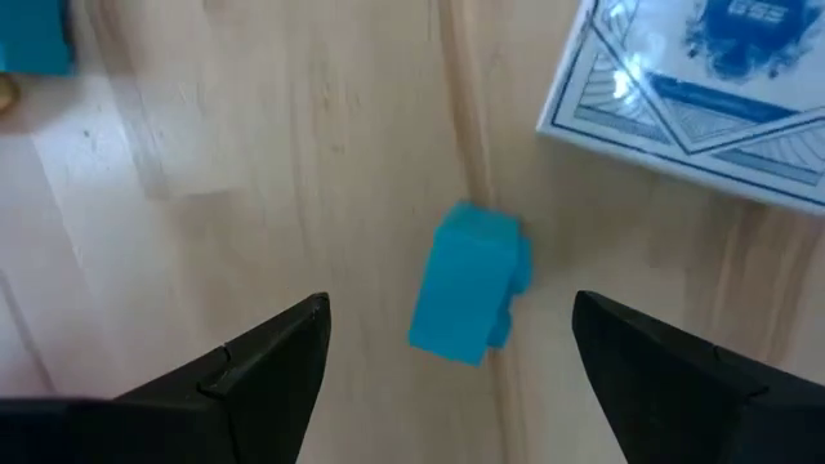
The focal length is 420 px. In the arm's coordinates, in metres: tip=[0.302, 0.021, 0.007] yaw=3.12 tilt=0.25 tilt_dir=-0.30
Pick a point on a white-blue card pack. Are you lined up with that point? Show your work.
White-blue card pack: at (698, 89)
Where the gripper would land: (455, 308)
Gap right in the picture ≈ 0.050 m
Gap up in the picture ≈ 0.053 m
Picture right, in the arm's axes = (cos(yaw), sin(yaw)) = (cos(3.12), sin(3.12)) = (-1.000, 0.022)
Picture up, in the arm's axes = (-sin(yaw), cos(yaw)) = (-0.022, -1.000)
Move = gap right · picture right + gap up · picture up = 0.050 · (-1.000, 0.022) + 0.053 · (-0.022, -1.000) = (-0.051, -0.052) m
Goal = tip + move = (0.302, 0.021) + (-0.051, -0.052) = (0.251, -0.031) m
Distance to move = √((-0.051)² + (-0.052)²) = 0.073 m
Lined up (within 0.02 m)? 0.073 ≥ 0.02, so no
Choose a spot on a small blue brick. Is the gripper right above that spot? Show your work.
Small blue brick: at (467, 282)
Where the gripper would land: (455, 308)
Gap right in the picture ≈ 0.004 m
Gap up in the picture ≈ 0.011 m
Picture right, in the arm's axes = (cos(yaw), sin(yaw)) = (cos(3.12), sin(3.12)) = (-1.000, 0.022)
Picture up, in the arm's axes = (-sin(yaw), cos(yaw)) = (-0.022, -1.000)
Move = gap right · picture right + gap up · picture up = 0.004 · (-1.000, 0.022) + 0.011 · (-0.022, -1.000) = (-0.004, -0.011) m
Goal = tip + move = (0.302, 0.021) + (-0.004, -0.011) = (0.298, 0.010) m
Distance to move = √((-0.004)² + (-0.011)²) = 0.012 m
Lined up (within 0.02 m)? 0.012 < 0.02, so yes
